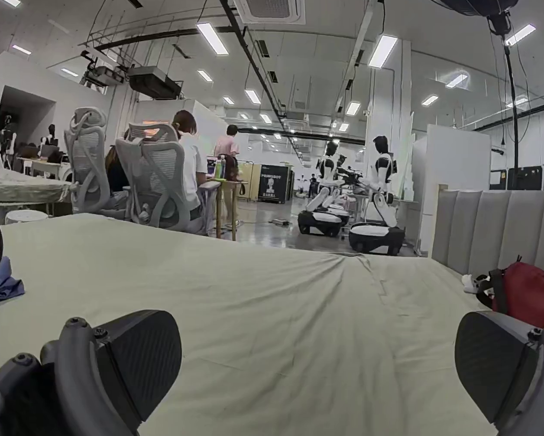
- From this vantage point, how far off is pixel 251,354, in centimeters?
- ~39.2 centimeters
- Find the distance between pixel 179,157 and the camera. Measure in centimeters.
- ~127.1 centimeters
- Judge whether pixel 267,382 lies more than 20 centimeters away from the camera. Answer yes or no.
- yes
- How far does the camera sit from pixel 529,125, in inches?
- ~148.1 inches
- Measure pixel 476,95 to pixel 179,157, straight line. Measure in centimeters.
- ~861.3 centimeters
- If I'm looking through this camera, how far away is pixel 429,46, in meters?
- ~4.564 meters
